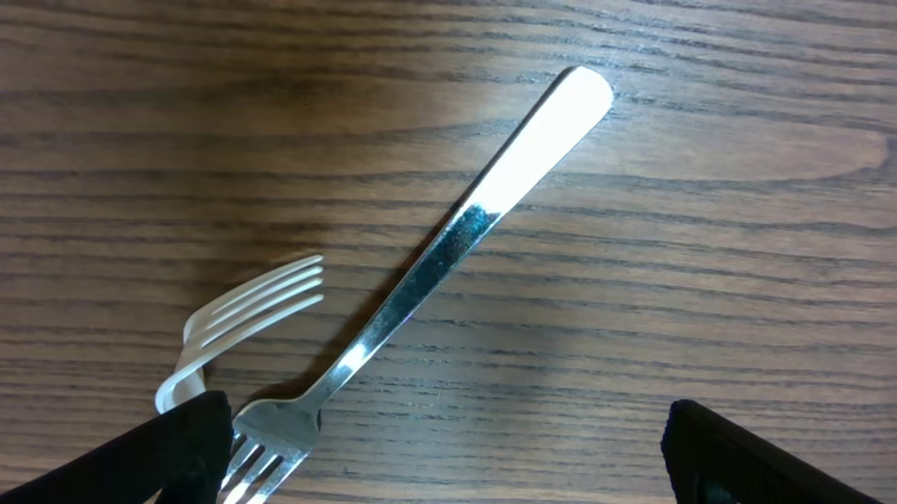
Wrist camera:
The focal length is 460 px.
1. In an upside-down mirrored copy of this picture, flipped only top to bottom, which half holds the thin pale plastic fork at 266,300: right or left?
Options: left | right
left
2. Cutting away the image from the top down, is the metal fork at 275,424 gone before the thin pale plastic fork at 266,300?
Options: yes | no
no
